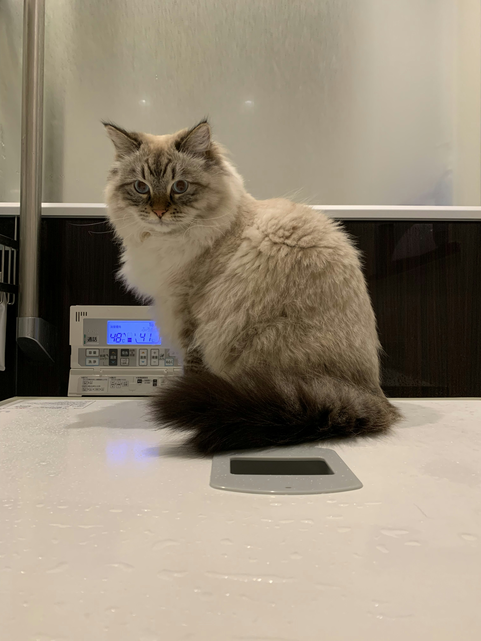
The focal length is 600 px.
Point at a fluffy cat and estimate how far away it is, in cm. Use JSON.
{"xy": [245, 300], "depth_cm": 65.3}
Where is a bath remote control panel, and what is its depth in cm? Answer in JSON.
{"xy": [118, 351], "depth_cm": 82.4}
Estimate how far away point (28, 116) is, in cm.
77.9
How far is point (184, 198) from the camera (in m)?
0.697
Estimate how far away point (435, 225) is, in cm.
83.8
